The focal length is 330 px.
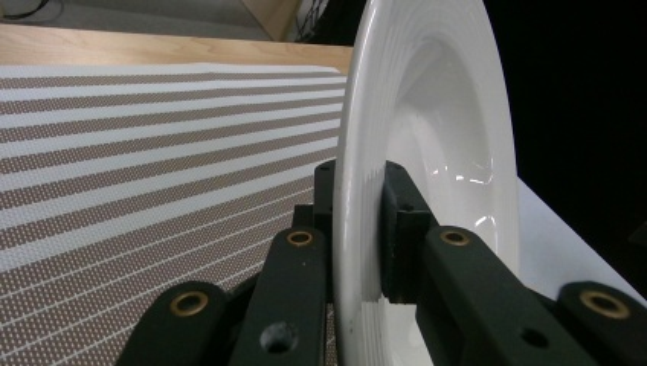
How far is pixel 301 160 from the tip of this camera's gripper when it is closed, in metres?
0.190

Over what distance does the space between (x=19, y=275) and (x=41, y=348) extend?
37 millimetres

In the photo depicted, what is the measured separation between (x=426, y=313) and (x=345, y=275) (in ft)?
0.068

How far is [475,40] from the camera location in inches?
6.72

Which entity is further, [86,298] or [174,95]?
[174,95]

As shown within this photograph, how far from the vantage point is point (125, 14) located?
149.1 centimetres

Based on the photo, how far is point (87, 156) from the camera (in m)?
0.207

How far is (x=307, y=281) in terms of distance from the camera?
0.062 metres

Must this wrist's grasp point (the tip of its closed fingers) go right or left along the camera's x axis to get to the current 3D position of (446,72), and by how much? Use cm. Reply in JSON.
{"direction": "right", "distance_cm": 5.3}

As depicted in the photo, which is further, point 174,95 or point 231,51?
point 231,51

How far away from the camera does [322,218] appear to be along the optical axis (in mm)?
85

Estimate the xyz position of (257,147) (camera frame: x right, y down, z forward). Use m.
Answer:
(-0.056, -0.031, 0.282)

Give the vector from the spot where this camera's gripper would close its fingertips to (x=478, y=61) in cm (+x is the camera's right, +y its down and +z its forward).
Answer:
(7.2, -6.6, 6.3)

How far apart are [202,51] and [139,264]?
10.52 inches

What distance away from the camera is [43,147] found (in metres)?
0.197

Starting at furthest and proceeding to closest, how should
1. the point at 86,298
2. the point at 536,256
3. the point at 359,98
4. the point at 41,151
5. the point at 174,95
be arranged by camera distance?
the point at 536,256 → the point at 174,95 → the point at 41,151 → the point at 86,298 → the point at 359,98

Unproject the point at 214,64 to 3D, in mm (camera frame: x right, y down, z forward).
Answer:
(-108, -117, 328)

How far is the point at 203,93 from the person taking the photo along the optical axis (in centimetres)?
29.3

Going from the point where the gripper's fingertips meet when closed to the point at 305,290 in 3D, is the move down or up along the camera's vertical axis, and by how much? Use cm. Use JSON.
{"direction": "down", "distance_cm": 1.7}

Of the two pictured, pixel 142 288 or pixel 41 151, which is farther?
pixel 41 151

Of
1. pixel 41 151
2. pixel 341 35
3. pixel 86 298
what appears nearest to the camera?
pixel 86 298

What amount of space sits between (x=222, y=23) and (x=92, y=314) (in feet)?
6.429

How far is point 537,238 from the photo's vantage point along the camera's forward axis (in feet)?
1.345

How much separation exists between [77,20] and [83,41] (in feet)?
4.625

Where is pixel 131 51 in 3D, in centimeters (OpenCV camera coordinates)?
(-18.2, -12.6, 31.2)

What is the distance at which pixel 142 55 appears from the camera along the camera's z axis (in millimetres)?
315

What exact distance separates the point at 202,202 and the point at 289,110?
5.91 inches
